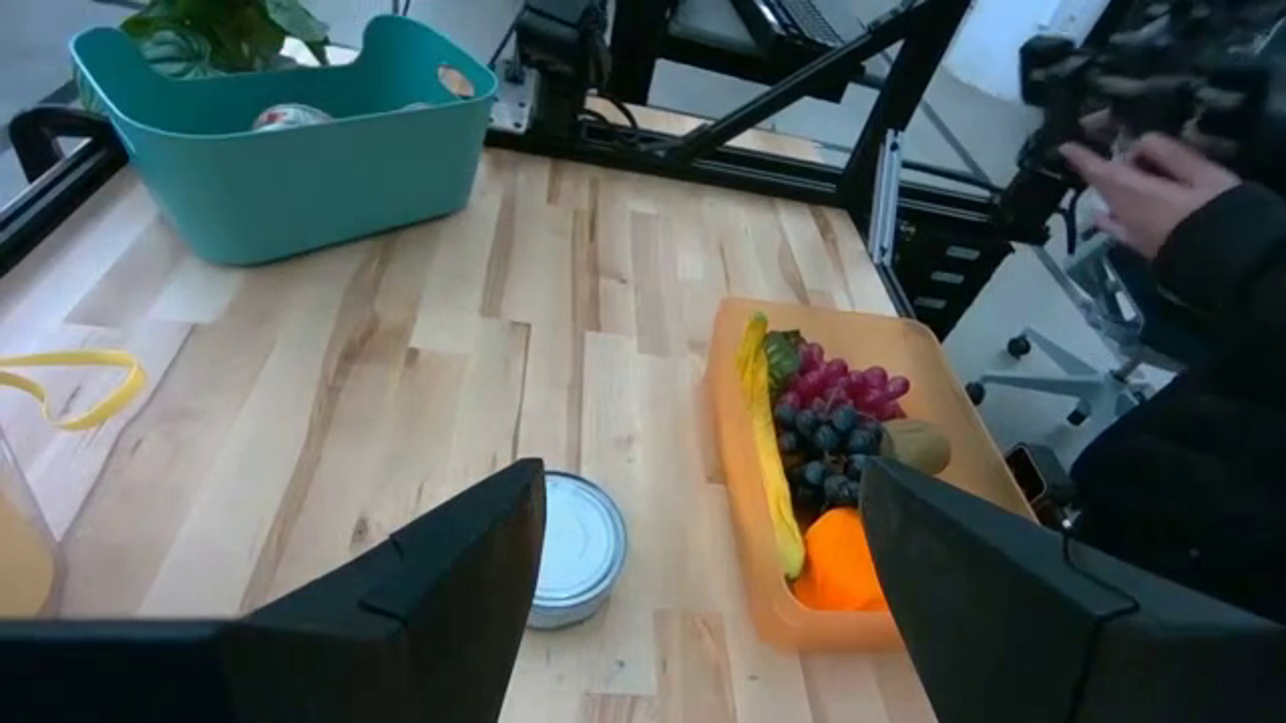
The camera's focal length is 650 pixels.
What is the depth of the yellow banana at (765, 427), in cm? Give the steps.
Physical size ≈ 17.4 cm
Edges: (748, 323), (791, 579)
Size in pixels = sqrt((791 - 748)^2 + (579 - 323)^2) = 260 px
Distance = focal length * physical size / size in pixels = 650 * 17.4 / 260 = 43.5 cm
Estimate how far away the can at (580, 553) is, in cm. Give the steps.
Physical size ≈ 8.0 cm
Edges: (572, 624), (589, 482)
Size in pixels = sqrt((589 - 572)^2 + (624 - 482)^2) = 143 px
Distance = focal length * physical size / size in pixels = 650 * 8.0 / 143 = 36.4 cm
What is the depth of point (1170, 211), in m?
0.45
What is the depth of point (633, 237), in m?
0.65
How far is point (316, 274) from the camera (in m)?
0.52
